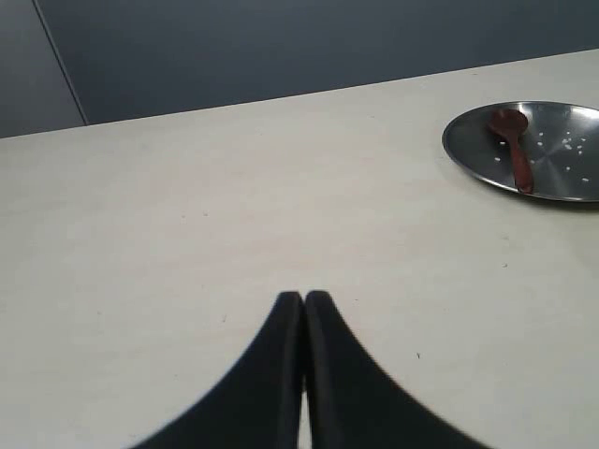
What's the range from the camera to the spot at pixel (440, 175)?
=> 46.1 centimeters
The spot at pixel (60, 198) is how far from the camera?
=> 50.0 centimeters
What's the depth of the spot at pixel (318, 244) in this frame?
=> 39.3 centimeters
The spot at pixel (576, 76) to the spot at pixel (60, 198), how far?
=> 66.2 centimeters
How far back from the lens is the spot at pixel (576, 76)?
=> 62.4 centimeters
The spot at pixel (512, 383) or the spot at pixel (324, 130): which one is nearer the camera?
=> the spot at pixel (512, 383)
